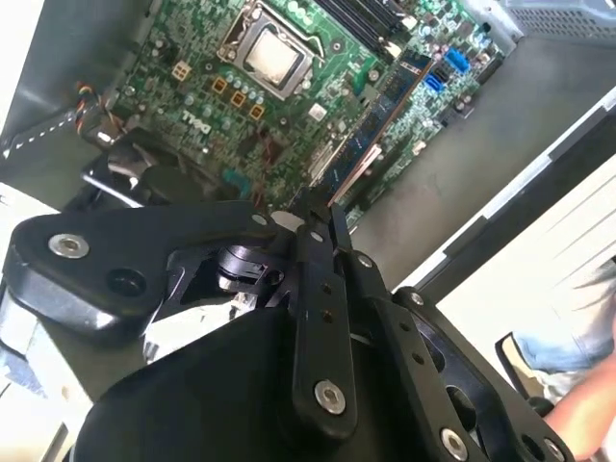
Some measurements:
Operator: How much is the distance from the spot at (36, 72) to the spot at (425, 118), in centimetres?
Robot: 28.7cm
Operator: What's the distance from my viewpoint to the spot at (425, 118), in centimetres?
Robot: The depth is 34.0cm.
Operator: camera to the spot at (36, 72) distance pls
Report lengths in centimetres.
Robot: I'd estimate 19.1cm.
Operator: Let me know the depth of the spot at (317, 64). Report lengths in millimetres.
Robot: 314mm or so.
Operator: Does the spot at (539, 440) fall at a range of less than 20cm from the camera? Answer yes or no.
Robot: yes
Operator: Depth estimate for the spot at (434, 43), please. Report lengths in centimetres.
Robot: It's roughly 30.9cm from the lens.
